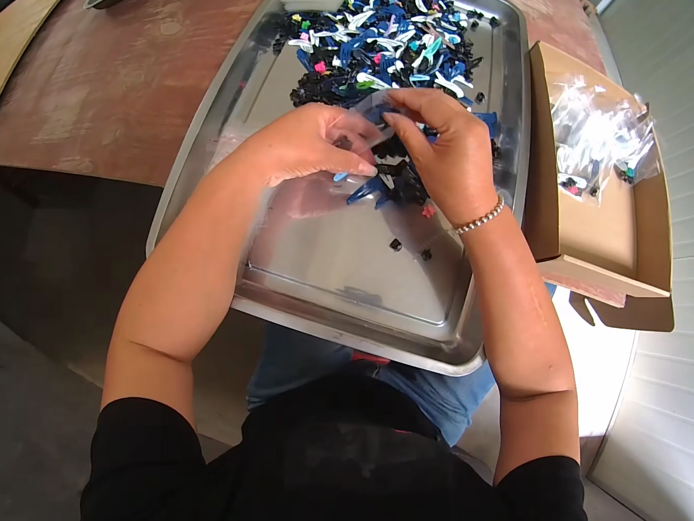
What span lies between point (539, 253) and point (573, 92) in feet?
0.864

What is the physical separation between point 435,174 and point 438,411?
1.257 ft

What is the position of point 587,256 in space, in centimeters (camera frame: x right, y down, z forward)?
(33.9, -1.0, 35.1)

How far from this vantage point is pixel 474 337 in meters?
0.320

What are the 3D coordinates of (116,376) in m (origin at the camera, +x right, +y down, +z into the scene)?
(-0.188, 0.095, 0.197)

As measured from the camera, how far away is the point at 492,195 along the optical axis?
241 millimetres

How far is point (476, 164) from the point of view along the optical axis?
222mm

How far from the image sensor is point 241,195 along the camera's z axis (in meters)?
0.253

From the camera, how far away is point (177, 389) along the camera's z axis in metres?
0.223

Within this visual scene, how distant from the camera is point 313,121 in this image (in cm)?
26.3

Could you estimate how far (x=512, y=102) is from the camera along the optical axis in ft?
1.148

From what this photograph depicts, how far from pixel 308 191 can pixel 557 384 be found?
37.1cm

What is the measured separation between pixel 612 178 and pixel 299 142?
0.499 metres

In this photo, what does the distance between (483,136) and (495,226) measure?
0.237 ft

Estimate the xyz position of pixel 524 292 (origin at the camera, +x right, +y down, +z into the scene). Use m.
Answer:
(0.155, 0.026, 0.244)

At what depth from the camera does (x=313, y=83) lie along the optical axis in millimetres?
358

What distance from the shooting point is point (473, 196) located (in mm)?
232
